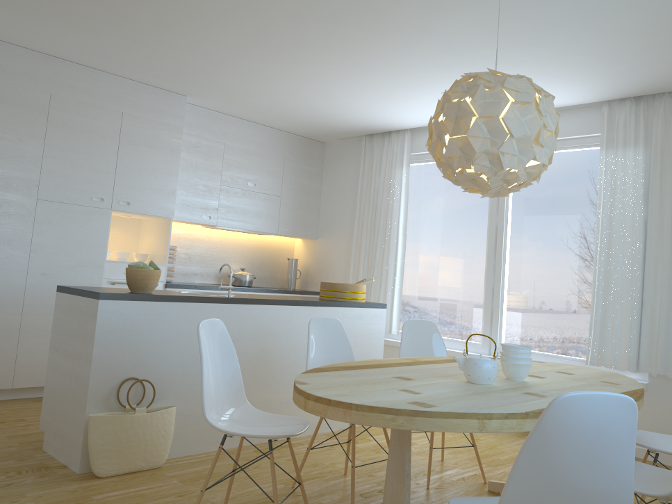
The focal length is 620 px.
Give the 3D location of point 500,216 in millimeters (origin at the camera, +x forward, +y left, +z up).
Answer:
(5593, -1505, 324)

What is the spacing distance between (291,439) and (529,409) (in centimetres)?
246

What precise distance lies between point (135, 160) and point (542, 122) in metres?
3.77

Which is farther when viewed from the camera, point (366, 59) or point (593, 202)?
point (593, 202)

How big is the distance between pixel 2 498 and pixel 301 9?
2.98m

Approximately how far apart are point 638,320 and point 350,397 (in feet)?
10.5

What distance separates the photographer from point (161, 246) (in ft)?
18.8

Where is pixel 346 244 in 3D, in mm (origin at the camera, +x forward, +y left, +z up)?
(6869, -117, 87)

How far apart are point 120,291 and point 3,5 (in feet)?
6.71

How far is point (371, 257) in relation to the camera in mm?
6481

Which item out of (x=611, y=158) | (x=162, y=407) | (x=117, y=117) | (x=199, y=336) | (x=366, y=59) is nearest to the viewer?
(x=199, y=336)

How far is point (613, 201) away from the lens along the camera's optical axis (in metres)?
4.74

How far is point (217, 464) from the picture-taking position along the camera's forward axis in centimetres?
367

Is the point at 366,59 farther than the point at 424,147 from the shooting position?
No

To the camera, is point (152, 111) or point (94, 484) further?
point (152, 111)

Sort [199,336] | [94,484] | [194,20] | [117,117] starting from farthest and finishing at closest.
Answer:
[117,117], [194,20], [94,484], [199,336]

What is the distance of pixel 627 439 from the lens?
164cm

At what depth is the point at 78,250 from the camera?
507cm

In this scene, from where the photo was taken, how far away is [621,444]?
5.36ft

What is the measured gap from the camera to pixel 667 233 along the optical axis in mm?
4459

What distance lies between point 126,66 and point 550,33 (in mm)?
3290

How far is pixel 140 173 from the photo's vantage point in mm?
5417

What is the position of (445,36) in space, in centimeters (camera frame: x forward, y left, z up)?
(382, -70, 136)
